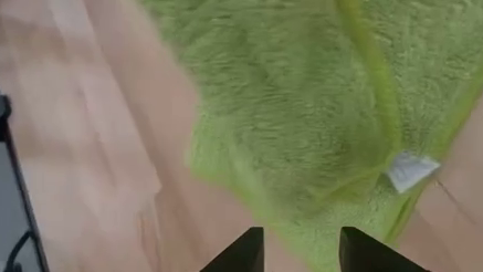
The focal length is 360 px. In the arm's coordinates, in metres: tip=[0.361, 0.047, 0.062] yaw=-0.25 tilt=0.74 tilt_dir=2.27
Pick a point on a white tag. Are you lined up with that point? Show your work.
White tag: at (410, 169)
Going straight down, the gripper lands at: (385, 223)
Offset right in the picture ≈ 0.011 m
Offset up in the picture ≈ 0.025 m
Picture right, in the arm's axes = (cos(yaw), sin(yaw)) = (cos(-0.25), sin(-0.25)) = (0.969, -0.247)
Picture up, in the arm's axes = (-sin(yaw), cos(yaw)) = (0.247, 0.969)
Move = offset right · picture right + offset up · picture up = 0.011 · (0.969, -0.247) + 0.025 · (0.247, 0.969) = (0.017, 0.022) m
Target = tip + move = (0.361, 0.047) + (0.017, 0.022) = (0.378, 0.069) m
Length of the move = √(0.017² + 0.022²) = 0.028 m
Lined up (within 0.02 m)? 0.028 ≥ 0.02, so no
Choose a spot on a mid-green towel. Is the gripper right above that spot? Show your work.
Mid-green towel: at (340, 65)
Going straight down, the gripper lands at: (385, 223)
Offset right in the picture ≈ -0.016 m
Offset up in the picture ≈ 0.074 m
Picture right, in the arm's axes = (cos(yaw), sin(yaw)) = (cos(-0.25), sin(-0.25)) = (0.969, -0.247)
Picture up, in the arm's axes = (-sin(yaw), cos(yaw)) = (0.247, 0.969)
Move = offset right · picture right + offset up · picture up = -0.016 · (0.969, -0.247) + 0.074 · (0.247, 0.969) = (0.003, 0.076) m
Target = tip + move = (0.361, 0.047) + (0.003, 0.076) = (0.364, 0.123) m
Length of the move = √(0.003² + 0.076²) = 0.076 m
Lined up (within 0.02 m)? 0.076 ≥ 0.02, so no
